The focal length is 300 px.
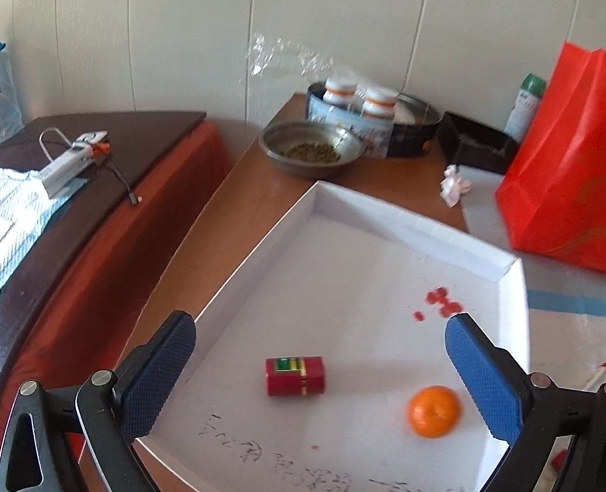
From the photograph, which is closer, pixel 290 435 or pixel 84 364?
pixel 290 435

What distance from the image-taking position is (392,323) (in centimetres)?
25.7

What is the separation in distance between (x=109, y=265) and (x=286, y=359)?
0.370 metres

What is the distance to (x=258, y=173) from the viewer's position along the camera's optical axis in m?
0.402

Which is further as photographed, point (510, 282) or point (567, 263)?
point (567, 263)

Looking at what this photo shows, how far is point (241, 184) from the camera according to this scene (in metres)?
0.382

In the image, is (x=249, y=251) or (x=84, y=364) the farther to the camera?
(x=84, y=364)

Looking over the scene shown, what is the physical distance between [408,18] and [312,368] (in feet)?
2.287

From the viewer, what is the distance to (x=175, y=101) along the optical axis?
0.746m

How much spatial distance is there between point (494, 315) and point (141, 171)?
24.38 inches

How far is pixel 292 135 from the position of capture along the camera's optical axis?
0.458 metres

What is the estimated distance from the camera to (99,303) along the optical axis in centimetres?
39.2

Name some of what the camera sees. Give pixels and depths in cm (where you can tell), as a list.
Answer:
- dark bench (79, 189): 46.9 cm
- red bag (598, 169)
- black box (476, 145)
- white box lid (270, 238): 27.2 cm
- metal bowl (312, 152): 46.0 cm
- orange (434, 411): 17.5 cm

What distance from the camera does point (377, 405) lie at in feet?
0.668

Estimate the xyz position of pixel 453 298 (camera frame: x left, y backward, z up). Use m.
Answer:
(-0.153, -0.280, -0.056)

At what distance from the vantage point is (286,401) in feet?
0.667

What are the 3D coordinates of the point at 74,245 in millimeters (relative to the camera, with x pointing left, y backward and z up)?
(358, -372, -3)

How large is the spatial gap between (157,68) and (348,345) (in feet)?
2.817
